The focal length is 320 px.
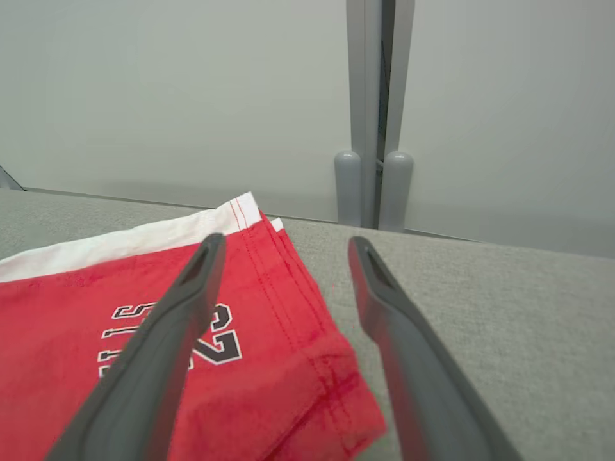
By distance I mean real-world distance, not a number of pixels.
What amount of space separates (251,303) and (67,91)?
0.580 meters

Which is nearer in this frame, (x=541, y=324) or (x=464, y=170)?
(x=541, y=324)

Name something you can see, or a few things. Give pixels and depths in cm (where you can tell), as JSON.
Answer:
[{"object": "shorts", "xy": [9, 358]}, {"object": "grey vertical post", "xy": [374, 109], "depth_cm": 40.2}]

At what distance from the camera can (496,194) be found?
1.435 ft

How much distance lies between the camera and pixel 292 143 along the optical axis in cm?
46.3

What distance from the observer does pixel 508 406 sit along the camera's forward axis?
5.42 inches

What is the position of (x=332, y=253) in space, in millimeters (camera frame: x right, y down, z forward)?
(17, 16, 218)

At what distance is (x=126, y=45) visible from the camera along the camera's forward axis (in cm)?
41.8

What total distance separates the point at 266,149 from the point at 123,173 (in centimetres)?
36.5

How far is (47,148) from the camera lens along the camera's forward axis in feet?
2.181

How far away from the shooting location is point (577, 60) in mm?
299

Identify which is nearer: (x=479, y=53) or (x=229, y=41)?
(x=479, y=53)

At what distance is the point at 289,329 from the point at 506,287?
128 mm

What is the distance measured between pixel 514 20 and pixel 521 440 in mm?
341

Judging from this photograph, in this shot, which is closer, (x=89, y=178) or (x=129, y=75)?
(x=129, y=75)

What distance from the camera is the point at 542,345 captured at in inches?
6.20

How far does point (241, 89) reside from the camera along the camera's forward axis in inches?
16.59

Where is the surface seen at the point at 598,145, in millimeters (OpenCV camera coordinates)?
(321, -94, 350)
